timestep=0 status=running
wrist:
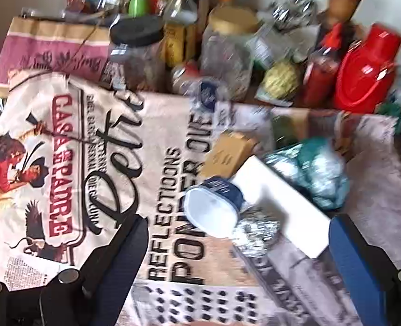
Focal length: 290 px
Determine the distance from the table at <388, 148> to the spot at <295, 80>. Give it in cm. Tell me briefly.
It's about 23 centimetres.
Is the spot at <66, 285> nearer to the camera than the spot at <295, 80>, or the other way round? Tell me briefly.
The spot at <66, 285> is the nearer one.
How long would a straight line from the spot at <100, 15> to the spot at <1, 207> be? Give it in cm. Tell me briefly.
40 centimetres
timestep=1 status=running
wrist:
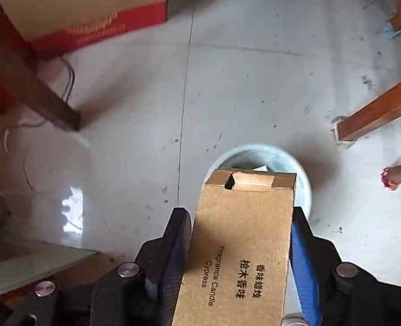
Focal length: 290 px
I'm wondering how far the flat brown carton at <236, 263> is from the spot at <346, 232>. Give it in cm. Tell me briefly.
Best guess: 62 centimetres.
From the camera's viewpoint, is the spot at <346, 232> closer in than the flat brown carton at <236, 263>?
nope
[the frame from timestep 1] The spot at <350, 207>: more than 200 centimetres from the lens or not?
nope
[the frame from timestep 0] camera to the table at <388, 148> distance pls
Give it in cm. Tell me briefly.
Approximately 46 centimetres.
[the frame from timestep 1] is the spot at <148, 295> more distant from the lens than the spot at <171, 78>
nope
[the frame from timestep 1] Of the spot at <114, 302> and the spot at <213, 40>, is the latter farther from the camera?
yep
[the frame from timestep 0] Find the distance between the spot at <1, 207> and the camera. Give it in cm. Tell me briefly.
It's about 36 centimetres away.
